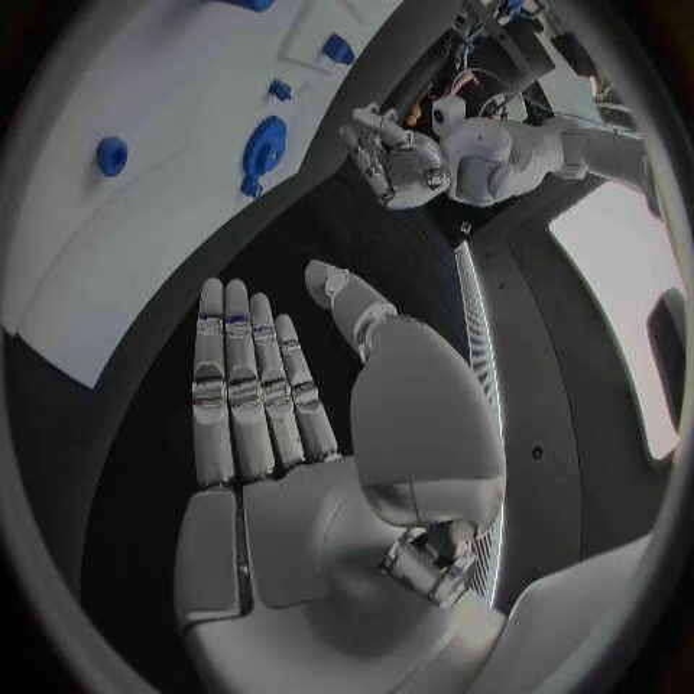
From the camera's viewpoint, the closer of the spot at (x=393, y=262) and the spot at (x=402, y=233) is the spot at (x=393, y=262).
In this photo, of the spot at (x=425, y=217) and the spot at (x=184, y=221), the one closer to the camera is the spot at (x=184, y=221).
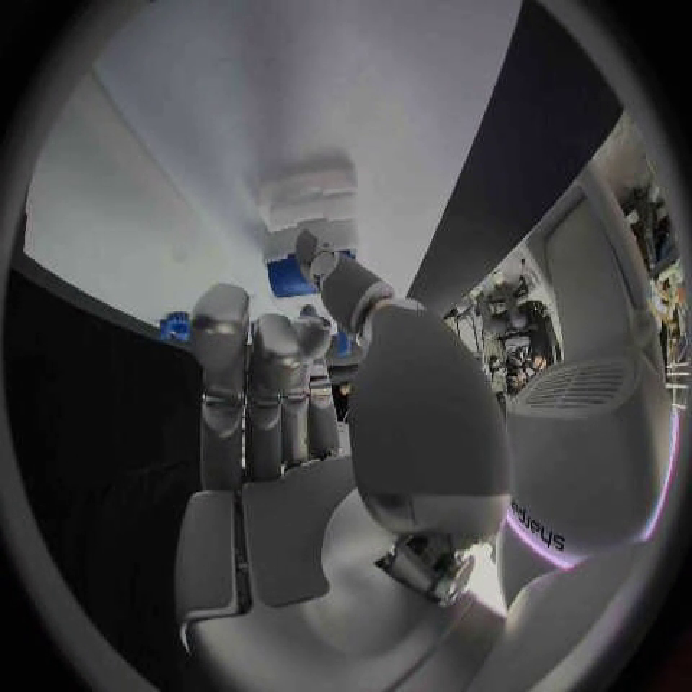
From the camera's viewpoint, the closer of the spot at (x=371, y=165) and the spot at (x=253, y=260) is the spot at (x=371, y=165).
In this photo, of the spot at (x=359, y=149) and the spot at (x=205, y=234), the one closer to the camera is the spot at (x=359, y=149).
